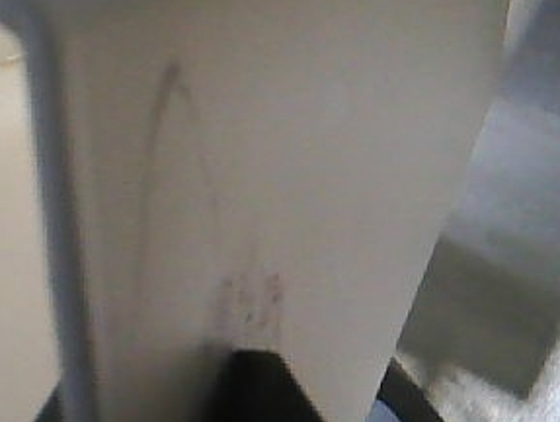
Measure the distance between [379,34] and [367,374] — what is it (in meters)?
0.144

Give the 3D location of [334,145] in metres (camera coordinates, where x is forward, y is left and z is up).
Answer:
(0.137, -0.008, 0.009)

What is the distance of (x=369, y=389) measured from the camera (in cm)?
29.7

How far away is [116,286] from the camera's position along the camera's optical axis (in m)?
0.078

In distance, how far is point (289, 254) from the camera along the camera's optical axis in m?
0.130

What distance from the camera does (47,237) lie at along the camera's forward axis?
2.81 inches

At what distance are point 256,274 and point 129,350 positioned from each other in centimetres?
3.3

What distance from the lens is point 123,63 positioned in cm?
7.0

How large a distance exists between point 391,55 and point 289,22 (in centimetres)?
5.6

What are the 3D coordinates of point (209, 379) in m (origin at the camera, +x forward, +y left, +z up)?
(0.111, 0.008, -0.019)

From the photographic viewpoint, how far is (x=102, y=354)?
0.083 metres

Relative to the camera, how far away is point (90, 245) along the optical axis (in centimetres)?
7.2

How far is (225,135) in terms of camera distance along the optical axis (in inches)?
3.73

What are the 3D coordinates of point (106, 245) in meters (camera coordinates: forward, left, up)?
(0.075, 0.014, -0.003)

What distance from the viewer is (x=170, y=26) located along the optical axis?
0.245 ft

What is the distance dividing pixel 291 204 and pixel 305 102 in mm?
15
